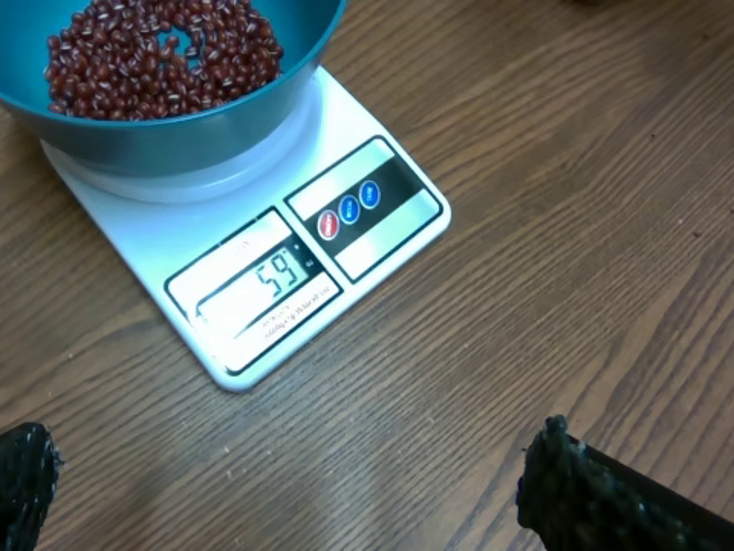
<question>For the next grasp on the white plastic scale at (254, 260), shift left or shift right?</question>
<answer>left</answer>
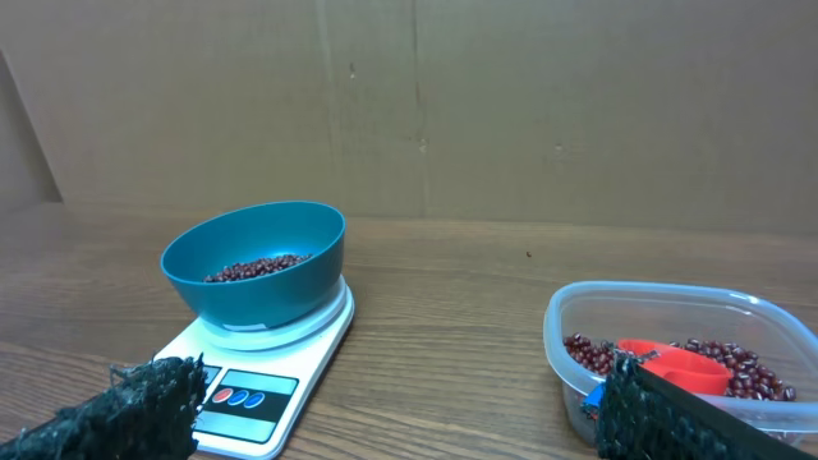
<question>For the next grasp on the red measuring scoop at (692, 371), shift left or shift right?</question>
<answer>right</answer>
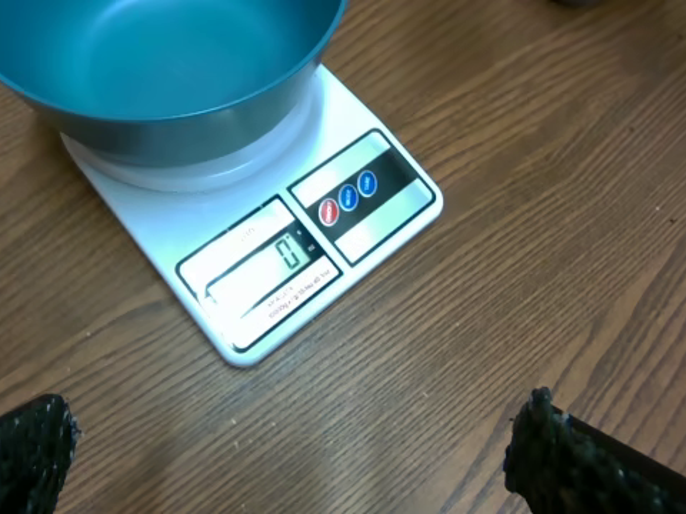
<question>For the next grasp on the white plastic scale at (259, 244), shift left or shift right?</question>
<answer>left</answer>
